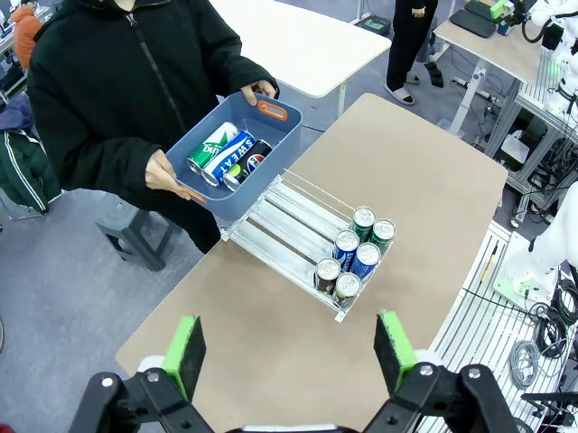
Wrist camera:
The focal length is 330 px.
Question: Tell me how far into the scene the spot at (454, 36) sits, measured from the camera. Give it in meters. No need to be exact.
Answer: around 1.40 meters

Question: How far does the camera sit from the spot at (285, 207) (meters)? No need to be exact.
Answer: around 0.89 meters

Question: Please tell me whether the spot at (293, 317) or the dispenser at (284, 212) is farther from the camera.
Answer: the dispenser at (284, 212)

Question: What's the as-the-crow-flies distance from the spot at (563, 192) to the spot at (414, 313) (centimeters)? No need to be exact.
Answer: around 193 centimeters

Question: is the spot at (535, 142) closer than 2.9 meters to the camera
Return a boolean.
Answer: true

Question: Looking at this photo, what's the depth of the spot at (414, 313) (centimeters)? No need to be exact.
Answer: around 74 centimeters

